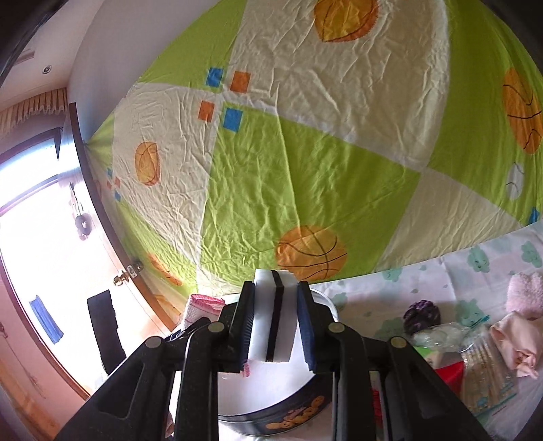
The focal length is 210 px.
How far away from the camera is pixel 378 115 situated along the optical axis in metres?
0.238

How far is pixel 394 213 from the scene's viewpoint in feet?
1.016

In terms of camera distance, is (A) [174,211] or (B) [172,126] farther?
(A) [174,211]

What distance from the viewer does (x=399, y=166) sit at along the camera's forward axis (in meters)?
0.263

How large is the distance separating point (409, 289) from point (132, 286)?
38.12 inches

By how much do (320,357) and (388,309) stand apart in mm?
284

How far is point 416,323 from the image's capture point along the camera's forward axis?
20.2 centimetres

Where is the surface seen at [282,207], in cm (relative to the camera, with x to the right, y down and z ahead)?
(1.5, -4.7, 36.6)

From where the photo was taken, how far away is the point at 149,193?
0.508 m

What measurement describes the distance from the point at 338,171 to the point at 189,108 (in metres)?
0.317

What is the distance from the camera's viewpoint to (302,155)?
12.22 inches

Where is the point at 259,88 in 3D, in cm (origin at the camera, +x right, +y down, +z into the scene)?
(-2.3, -23.8, 28.2)

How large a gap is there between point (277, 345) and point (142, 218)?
64.1 cm

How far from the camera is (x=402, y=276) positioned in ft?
1.074

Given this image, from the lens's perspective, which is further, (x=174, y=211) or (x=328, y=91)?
(x=174, y=211)

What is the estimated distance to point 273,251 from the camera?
42.3cm

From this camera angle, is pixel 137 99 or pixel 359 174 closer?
pixel 359 174

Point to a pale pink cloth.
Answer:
(516, 343)
